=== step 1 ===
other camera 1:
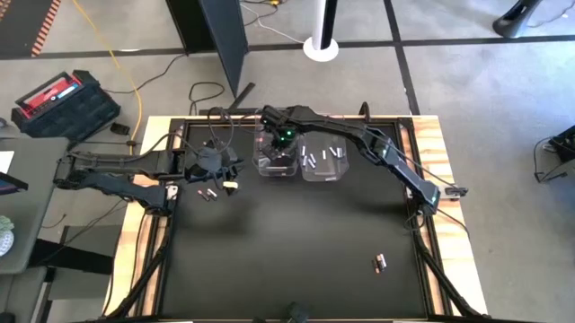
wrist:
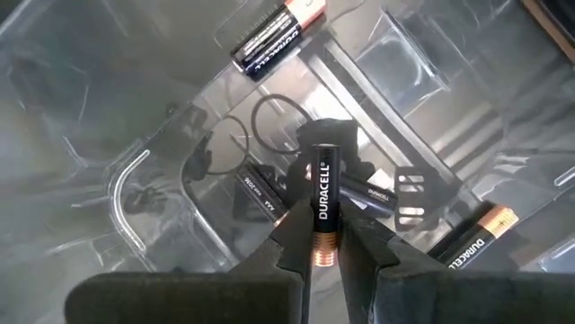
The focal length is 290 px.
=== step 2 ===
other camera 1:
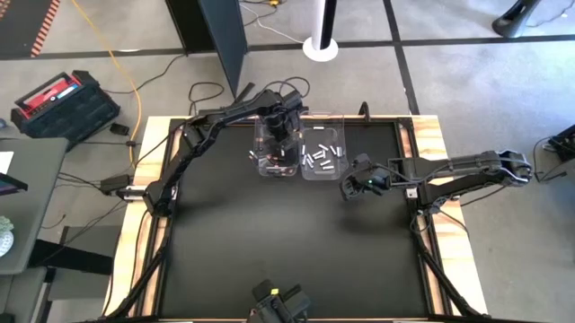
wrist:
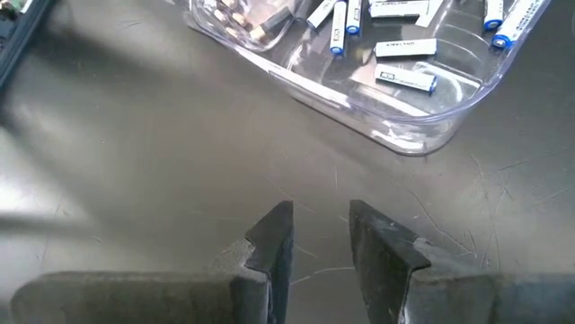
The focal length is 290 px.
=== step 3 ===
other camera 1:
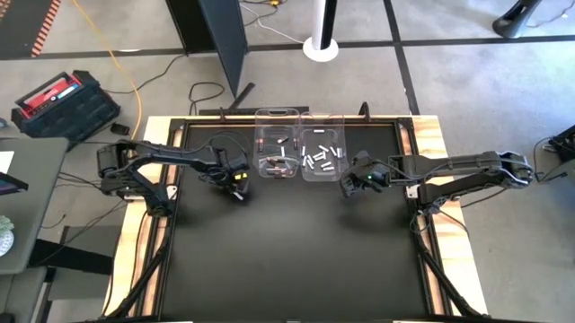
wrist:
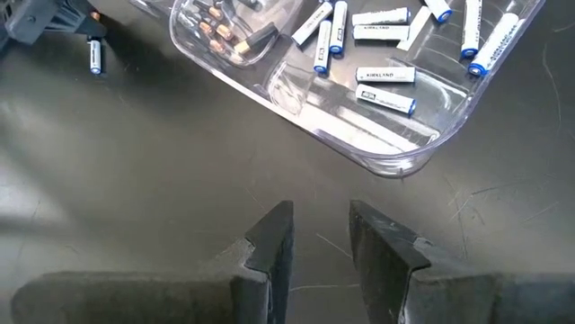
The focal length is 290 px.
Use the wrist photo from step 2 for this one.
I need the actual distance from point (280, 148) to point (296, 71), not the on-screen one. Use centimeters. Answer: Approximately 7.0 centimeters
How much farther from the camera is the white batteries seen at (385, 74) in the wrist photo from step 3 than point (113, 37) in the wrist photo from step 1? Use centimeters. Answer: 5.9 centimeters
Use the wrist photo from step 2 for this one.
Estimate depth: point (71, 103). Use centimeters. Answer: Approximately 39.2 centimeters
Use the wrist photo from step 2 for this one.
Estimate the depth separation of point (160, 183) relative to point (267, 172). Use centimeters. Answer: Approximately 4.6 centimeters
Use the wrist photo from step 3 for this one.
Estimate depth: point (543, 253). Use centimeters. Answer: Approximately 17.2 centimeters
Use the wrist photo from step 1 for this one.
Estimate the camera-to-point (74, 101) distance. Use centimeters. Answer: Approximately 16.3 centimeters
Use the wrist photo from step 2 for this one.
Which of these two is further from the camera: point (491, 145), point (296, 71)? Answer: Point (296, 71)
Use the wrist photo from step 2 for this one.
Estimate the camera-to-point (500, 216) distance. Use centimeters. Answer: Approximately 18.1 centimeters
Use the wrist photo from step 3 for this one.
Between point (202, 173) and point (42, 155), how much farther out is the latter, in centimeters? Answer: Approximately 9.5 centimeters
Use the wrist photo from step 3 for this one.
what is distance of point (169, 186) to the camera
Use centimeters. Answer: Approximately 28.3 centimeters
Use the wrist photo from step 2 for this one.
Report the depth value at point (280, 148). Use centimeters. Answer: Approximately 25.2 centimeters
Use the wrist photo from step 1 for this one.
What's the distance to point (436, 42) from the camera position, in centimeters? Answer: Approximately 13.9 centimeters
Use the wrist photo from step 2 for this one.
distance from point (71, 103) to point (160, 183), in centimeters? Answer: Approximately 21.4 centimeters
